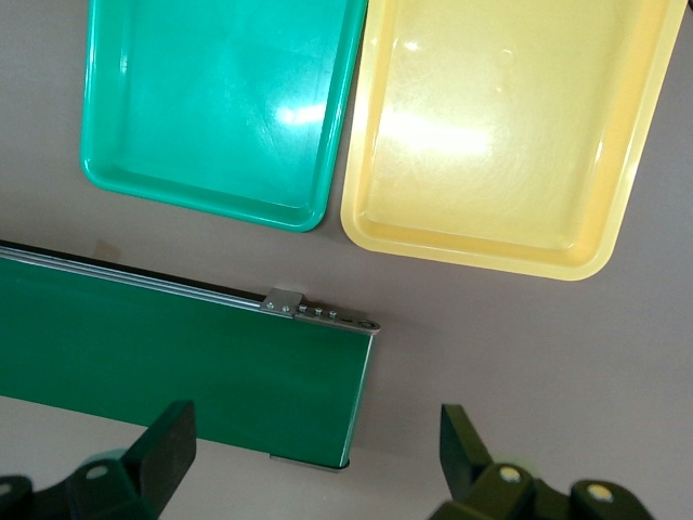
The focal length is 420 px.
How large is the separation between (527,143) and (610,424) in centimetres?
32.7

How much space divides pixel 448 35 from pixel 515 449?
1.478 ft

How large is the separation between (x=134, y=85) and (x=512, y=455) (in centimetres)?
57.9

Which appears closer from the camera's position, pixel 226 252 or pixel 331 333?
pixel 331 333

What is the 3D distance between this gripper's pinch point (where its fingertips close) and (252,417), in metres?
0.285

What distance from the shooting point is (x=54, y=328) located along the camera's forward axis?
0.410 metres

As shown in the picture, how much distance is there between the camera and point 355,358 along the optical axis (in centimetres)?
40.0

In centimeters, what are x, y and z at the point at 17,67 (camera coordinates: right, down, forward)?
(-33.9, -19.9, 42.6)

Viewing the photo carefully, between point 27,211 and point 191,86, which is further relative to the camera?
point 27,211

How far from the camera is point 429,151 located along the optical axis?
1.361 ft

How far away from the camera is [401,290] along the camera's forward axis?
0.450m

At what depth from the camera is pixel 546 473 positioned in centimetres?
48.7

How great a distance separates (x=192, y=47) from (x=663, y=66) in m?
0.432

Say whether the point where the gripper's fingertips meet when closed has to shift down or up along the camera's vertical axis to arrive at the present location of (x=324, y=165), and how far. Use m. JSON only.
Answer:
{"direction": "up", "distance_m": 0.154}

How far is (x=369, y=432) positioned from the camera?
0.491 metres

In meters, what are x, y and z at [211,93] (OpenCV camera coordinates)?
(-0.138, -0.169, 0.418)

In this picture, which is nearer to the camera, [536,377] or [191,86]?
[191,86]

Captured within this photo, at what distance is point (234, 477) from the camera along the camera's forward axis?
1.699ft

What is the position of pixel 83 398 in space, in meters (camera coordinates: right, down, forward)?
(-0.272, 0.139, 0.425)

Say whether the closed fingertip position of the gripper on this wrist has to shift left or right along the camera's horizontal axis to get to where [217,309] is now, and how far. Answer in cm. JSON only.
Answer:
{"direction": "left", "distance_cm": 11.4}

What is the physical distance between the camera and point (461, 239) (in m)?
0.427

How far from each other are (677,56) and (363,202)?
317 millimetres

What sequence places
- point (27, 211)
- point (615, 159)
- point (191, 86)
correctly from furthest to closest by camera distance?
point (27, 211)
point (191, 86)
point (615, 159)

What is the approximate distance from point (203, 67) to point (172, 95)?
0.139 ft

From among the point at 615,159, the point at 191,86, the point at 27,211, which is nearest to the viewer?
the point at 615,159

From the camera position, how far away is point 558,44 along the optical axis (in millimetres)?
385

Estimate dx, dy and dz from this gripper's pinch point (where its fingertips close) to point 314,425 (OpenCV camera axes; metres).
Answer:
(-0.024, 0.103, 0.253)
